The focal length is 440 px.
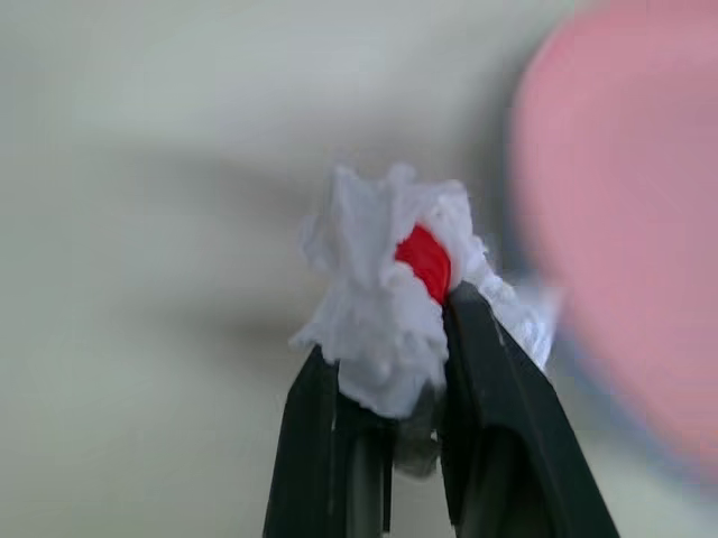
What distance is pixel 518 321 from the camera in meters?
0.098

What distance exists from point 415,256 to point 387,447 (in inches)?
1.21

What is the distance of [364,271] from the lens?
0.070m

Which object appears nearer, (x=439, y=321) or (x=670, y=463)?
(x=439, y=321)

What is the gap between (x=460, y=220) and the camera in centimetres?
8.7

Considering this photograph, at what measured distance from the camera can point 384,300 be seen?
0.219ft

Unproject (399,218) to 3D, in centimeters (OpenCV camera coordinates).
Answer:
(0.8, -0.9, 7.7)

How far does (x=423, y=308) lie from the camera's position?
0.068m

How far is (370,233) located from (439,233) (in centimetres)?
1.5

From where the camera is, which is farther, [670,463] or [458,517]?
[670,463]

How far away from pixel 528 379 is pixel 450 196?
0.126ft

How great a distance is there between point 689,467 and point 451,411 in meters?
0.107

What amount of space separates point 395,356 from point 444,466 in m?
0.022

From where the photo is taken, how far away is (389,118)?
0.179m

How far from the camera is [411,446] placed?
6.9 cm

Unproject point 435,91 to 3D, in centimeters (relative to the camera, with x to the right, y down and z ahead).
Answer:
(3.4, -7.4, 18.5)

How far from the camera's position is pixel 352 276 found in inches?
2.78

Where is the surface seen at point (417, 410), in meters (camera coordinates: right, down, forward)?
(0.009, 0.021, 0.065)

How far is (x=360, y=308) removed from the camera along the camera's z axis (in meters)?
0.068

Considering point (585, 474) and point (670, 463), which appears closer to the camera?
point (585, 474)
